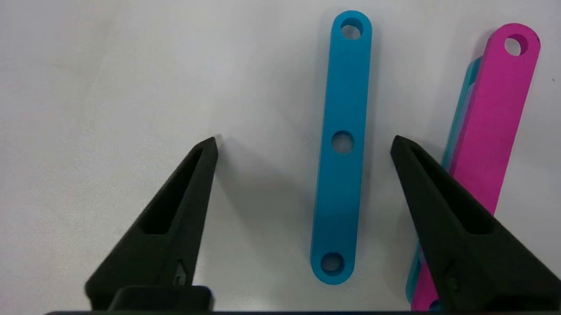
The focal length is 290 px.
The distance between the lens and the spare blue strip at (339, 148) is 124mm.
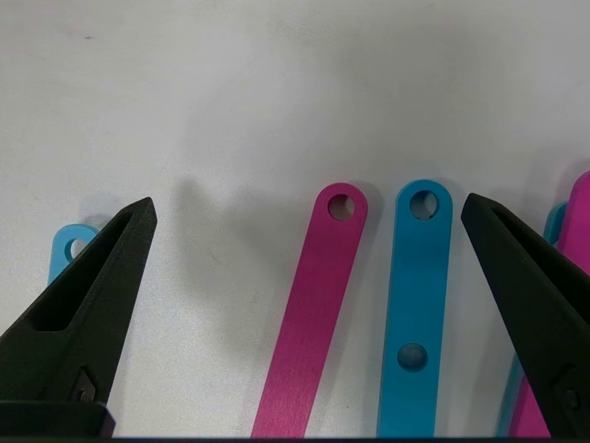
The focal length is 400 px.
The distance between the lens and the pink strip at (312, 314) is 137mm.
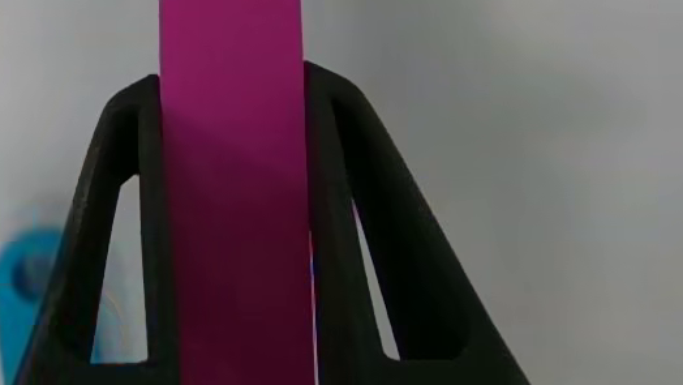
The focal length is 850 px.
The distance between the lens and the spot at pixel (210, 289) is 121mm.
